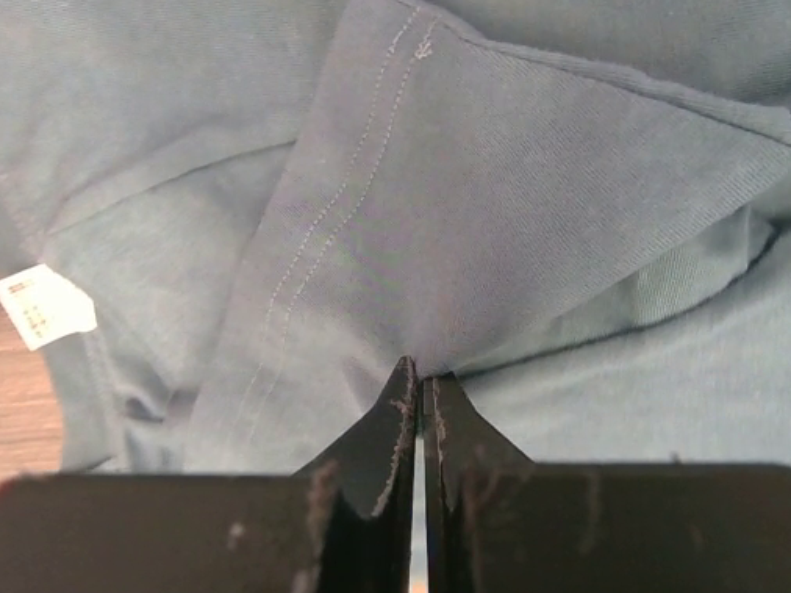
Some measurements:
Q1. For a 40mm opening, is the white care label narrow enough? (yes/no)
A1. Yes

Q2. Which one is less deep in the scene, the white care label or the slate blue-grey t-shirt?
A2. The slate blue-grey t-shirt

